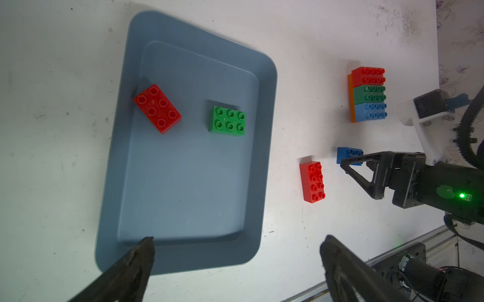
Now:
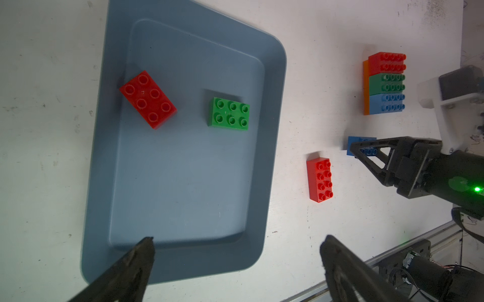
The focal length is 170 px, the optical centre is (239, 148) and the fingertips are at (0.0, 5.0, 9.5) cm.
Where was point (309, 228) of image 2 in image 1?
[305, 229]
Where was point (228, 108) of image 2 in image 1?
[227, 115]
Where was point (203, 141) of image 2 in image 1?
[204, 145]
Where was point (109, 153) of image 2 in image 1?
[121, 155]
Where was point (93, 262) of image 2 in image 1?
[105, 255]
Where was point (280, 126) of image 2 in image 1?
[273, 132]
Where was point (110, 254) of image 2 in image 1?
[118, 248]
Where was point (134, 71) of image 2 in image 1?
[145, 84]
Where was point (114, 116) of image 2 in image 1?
[127, 122]
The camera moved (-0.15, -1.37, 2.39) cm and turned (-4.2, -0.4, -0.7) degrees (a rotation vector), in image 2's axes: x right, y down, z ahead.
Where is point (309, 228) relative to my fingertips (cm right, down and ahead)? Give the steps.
Match in image 1: (305, 229)
Lens distortion: small
With the camera's turn undone = (305, 229) rotated by (4.2, 0.4, 0.7) degrees = (303, 215)
Parallax in y = 215 - 228 = -13 px
Pixels from centre = 215 - 148 = 67 px
Depth = (focal length * move down - pixels from centre * move ahead) / parallax = (170 * (-1.37) - 67 * 2.39) / (-13) = (-232.9 - 160.13) / (-13) = -393.03 / (-13) = 30.2 cm
Right of the camera ≈ 12.5 cm
Down from the camera ≈ 13.4 cm
From the fingertips = (right, down, depth) - fingertips = (12.5, 13.4, 30.2) - (0.0, 5.0, 9.5) = (12.5, 8.4, 20.7) cm
Between the fingers? no
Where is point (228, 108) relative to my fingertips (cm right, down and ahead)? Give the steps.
Match in image 1: (227, 115)
Lens distortion: small
With the camera's turn undone = (227, 115) rotated by (4.2, 0.4, 0.7) degrees = (228, 102)
Parallax in y = 102 - 108 = -6 px, too small to triangulate
Depth ≈ 20.8 cm
Right of the camera ≈ -1.3 cm
Down from the camera ≈ -4.6 cm
From the fingertips = (right, down, depth) - fingertips = (-1.3, -4.6, 20.8) - (0.0, 5.0, 9.5) = (-1.3, -9.6, 11.3) cm
Between the fingers? no
